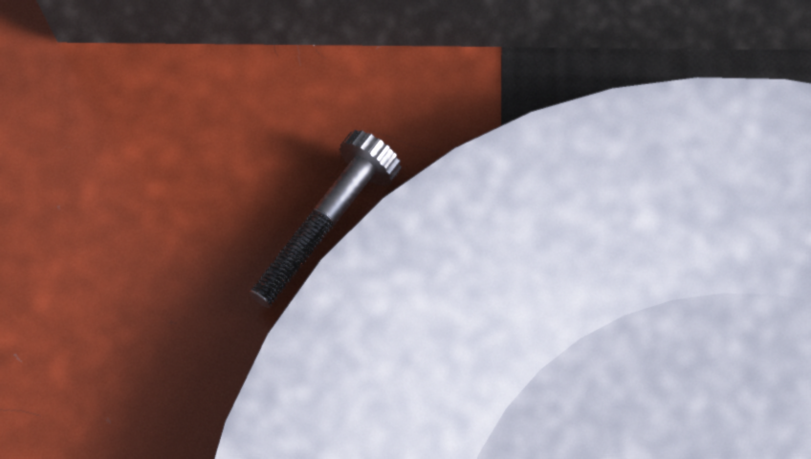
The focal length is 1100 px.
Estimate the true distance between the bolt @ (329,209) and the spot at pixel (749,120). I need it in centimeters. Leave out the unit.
9
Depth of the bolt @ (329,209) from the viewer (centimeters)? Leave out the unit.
24
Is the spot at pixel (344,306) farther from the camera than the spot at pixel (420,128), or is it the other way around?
spot at pixel (420,128)
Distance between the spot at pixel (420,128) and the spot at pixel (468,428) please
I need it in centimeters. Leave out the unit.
8
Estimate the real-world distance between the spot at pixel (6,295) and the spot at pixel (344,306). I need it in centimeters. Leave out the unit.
8
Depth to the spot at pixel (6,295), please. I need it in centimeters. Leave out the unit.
24
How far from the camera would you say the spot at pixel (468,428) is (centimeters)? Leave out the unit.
22
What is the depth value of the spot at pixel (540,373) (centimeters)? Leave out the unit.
23
